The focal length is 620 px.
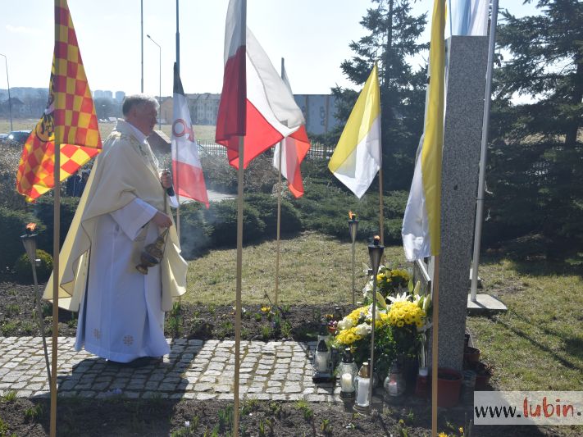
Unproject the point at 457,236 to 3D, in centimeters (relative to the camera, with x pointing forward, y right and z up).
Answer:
(512, 135, -15)

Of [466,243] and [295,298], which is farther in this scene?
[295,298]

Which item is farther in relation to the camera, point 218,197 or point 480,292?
point 218,197

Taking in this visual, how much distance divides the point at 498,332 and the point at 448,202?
266 centimetres

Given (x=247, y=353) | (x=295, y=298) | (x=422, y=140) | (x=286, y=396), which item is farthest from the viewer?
(x=295, y=298)

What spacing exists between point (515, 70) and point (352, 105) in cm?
724

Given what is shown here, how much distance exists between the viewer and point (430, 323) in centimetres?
523

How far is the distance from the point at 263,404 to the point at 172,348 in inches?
68.8

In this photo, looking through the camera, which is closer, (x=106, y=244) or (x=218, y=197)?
(x=106, y=244)

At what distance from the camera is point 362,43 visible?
1871cm

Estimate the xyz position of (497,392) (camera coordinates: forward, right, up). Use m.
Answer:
(5.22, 1.71, -1.45)

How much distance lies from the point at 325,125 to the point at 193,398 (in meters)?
26.4

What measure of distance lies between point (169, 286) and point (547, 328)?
433cm

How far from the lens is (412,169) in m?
17.3

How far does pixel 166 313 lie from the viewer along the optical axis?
7542mm

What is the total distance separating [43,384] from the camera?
540cm

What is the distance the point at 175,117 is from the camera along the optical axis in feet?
25.7

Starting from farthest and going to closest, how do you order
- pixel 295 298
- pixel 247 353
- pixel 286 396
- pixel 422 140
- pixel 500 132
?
pixel 500 132, pixel 295 298, pixel 247 353, pixel 286 396, pixel 422 140

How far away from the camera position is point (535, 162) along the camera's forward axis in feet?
38.0

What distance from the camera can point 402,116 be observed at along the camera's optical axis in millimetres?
19309

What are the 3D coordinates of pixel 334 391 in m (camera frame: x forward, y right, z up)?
(5.29, 0.37, -1.47)

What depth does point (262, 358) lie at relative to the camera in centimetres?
612

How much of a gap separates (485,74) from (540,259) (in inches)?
254
